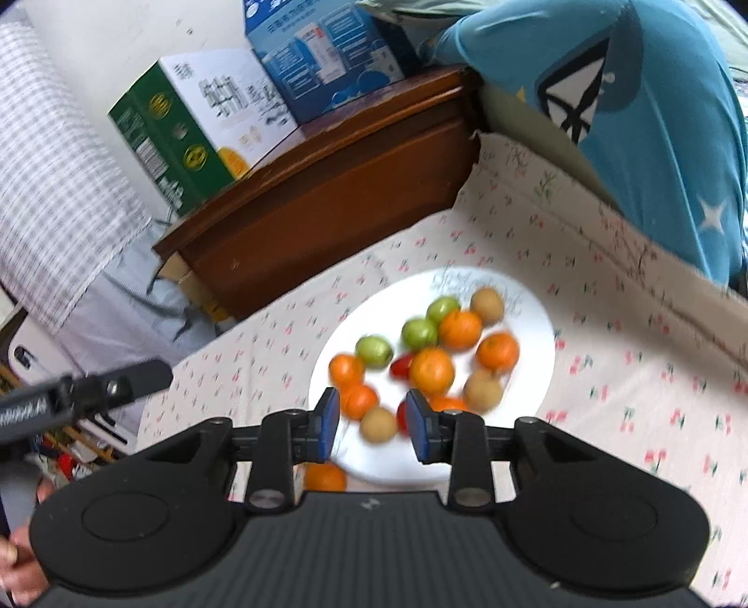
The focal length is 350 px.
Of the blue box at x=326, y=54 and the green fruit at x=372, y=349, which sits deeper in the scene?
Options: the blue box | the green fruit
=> the blue box
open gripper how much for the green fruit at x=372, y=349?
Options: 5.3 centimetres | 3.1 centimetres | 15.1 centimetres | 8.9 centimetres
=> 3.1 centimetres
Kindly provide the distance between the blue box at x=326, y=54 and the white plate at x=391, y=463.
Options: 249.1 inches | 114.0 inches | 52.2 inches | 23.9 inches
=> 23.9 inches
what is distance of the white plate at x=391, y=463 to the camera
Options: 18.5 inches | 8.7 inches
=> 8.7 inches
